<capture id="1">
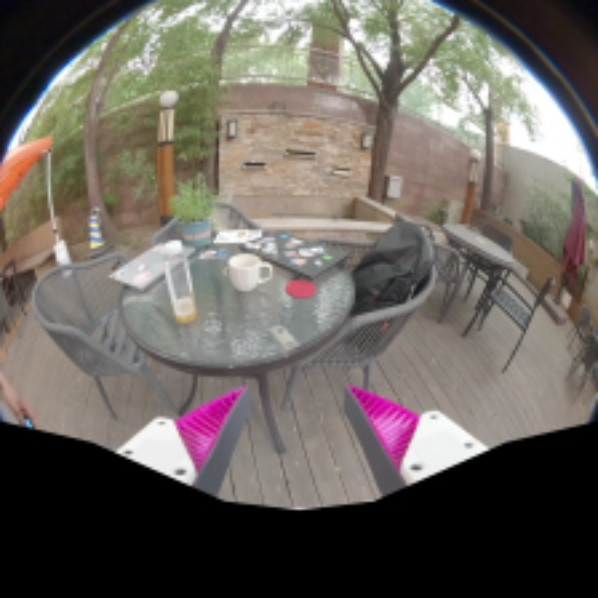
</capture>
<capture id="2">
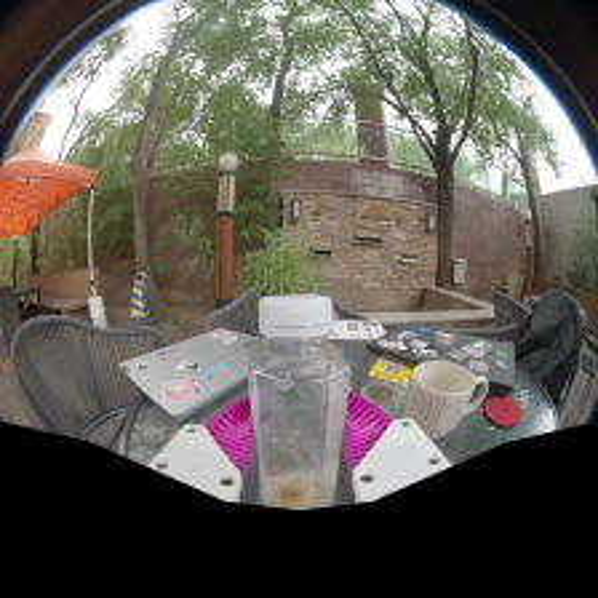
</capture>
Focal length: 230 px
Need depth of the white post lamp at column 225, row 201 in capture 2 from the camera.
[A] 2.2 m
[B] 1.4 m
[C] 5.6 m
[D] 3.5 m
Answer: A
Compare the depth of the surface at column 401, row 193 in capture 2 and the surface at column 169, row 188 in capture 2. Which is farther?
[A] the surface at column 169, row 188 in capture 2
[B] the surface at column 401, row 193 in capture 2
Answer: B
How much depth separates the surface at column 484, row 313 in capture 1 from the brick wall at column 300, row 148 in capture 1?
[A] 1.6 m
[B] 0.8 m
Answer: A
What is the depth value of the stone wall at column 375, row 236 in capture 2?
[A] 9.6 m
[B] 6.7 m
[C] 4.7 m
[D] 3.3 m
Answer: D
